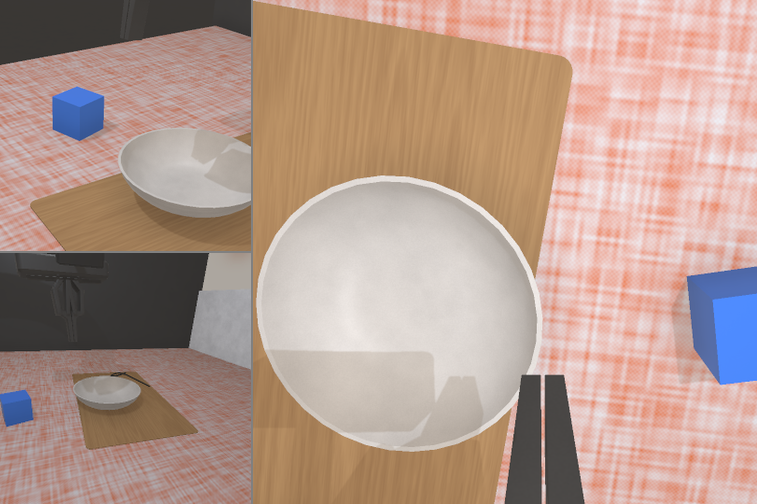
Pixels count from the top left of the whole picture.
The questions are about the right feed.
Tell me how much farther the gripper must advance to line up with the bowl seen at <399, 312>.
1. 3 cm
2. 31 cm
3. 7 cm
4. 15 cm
4
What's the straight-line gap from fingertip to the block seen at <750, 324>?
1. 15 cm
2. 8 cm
1
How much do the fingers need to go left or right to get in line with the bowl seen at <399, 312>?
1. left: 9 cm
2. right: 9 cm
1
